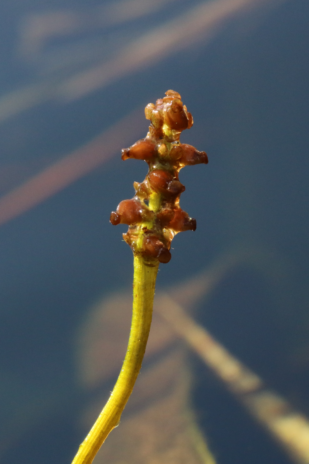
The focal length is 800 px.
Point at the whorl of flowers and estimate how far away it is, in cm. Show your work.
Pixel: (159, 182)
Endpoints: (148, 262), (174, 91)
Span in pixels = √((174 - 148)² + (262 - 91)²) = 173 px
Actual span ≈ 1.7 cm
Distance = focal length × actual span / span in pixels = 800 × 1.7 / 173 = 7.9 cm
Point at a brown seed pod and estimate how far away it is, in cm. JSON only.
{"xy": [165, 183], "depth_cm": 7.5}
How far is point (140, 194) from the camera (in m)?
0.078
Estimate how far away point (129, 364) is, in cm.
8.0
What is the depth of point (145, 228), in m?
0.077
